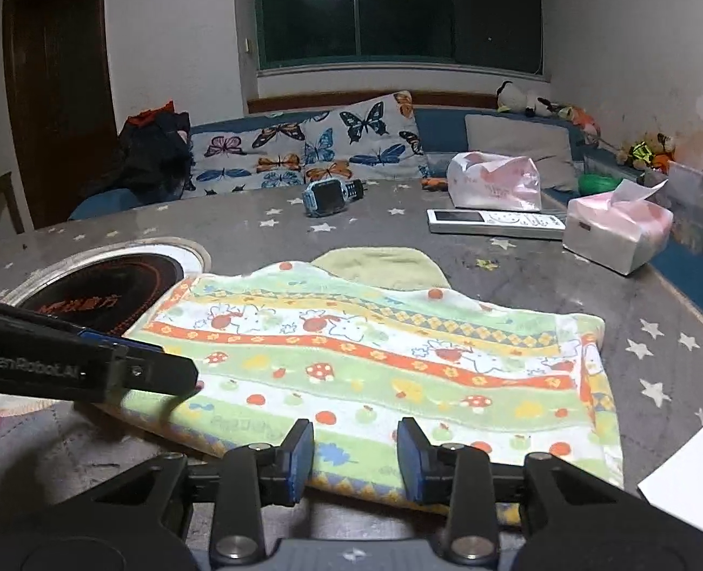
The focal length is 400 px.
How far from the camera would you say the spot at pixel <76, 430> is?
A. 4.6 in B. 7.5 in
B.
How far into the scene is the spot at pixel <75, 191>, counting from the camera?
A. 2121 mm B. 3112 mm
A.
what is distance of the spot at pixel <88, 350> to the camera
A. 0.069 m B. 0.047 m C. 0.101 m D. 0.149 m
C.
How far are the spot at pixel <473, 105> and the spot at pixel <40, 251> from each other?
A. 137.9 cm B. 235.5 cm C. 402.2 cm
B.
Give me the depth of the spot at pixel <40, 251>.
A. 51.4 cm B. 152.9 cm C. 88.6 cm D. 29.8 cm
A.
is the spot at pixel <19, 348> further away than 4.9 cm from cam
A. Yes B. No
A.
